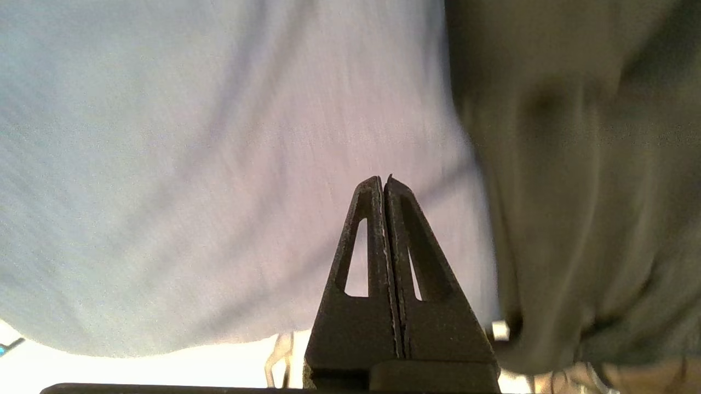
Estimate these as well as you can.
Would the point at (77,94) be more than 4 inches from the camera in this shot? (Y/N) Y
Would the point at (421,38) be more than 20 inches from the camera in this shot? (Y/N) N
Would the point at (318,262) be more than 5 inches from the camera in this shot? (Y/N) Y
